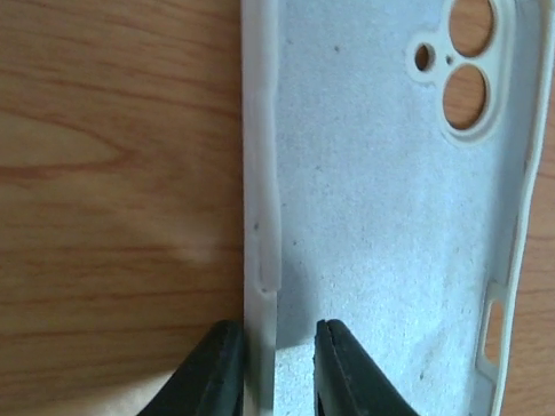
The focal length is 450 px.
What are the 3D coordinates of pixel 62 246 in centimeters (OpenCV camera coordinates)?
(-3.9, 0.7, 8.1)

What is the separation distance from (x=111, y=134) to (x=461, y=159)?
85 millimetres

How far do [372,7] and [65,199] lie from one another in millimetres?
73

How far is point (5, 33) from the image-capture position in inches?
2.71

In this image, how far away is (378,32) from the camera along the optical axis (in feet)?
0.313

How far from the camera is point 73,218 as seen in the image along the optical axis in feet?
0.264

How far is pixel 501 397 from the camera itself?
0.476ft

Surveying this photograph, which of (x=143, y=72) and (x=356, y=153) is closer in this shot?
(x=143, y=72)

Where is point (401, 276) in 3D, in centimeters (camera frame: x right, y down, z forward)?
(3.1, 1.7, 11.5)

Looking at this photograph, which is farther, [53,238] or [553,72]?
[553,72]

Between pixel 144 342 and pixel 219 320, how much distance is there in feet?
0.053

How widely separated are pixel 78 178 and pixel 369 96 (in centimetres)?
6.2

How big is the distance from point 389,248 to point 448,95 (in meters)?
0.040

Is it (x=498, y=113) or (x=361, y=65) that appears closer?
(x=361, y=65)

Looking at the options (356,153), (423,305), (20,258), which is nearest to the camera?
(20,258)

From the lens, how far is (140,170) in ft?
0.273

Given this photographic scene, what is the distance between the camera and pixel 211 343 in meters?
0.081

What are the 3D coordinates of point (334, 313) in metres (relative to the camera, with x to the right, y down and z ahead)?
(0.014, 0.025, 0.109)

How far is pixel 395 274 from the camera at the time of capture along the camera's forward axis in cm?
11.4

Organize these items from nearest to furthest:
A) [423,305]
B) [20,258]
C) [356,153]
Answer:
1. [20,258]
2. [356,153]
3. [423,305]

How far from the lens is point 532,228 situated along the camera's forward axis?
0.136m

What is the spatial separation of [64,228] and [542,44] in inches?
4.88

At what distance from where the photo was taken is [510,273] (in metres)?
0.133
